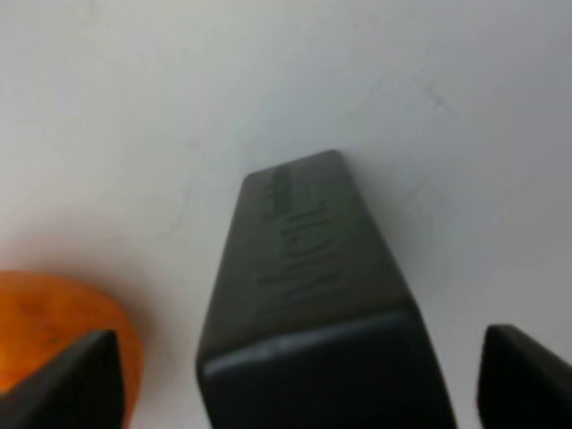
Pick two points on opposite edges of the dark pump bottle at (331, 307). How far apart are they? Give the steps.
Real span: about 3.2 cm
Endpoints: (199, 346), (407, 285)
Apparent span = sqrt((407 - 199)^2 + (346 - 285)^2) = 217 px
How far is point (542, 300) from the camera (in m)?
0.186
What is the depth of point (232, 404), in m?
0.078
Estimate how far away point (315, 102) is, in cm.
16.1
